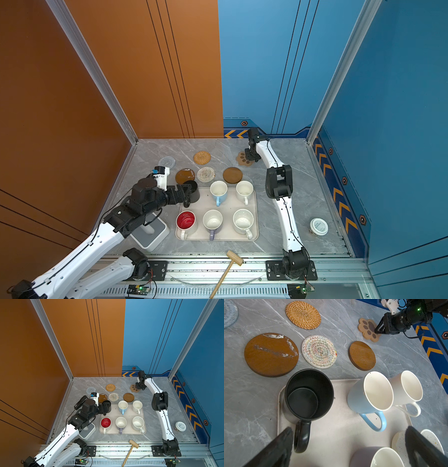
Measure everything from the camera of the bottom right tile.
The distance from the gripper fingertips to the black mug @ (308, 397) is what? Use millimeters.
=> 216
